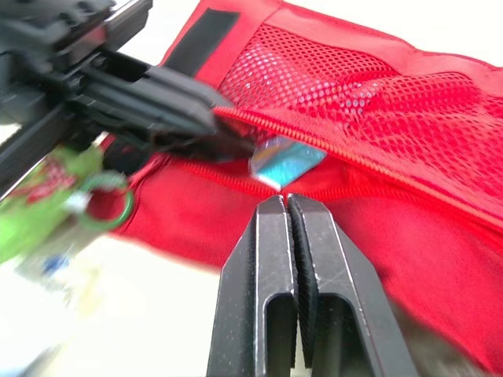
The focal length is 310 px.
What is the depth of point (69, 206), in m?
0.133
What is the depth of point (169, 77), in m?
0.126
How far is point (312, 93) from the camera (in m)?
0.136
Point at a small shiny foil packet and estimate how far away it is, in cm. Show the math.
Pixel: (284, 160)
Endpoints: (271, 139), (298, 178)
Size in pixels = sqrt((298 - 271)^2 + (178 - 139)^2) = 47 px
Real size: about 2.1 cm
Distance = focal length * real size / size in pixels = 310 * 2.1 / 47 = 13.9 cm
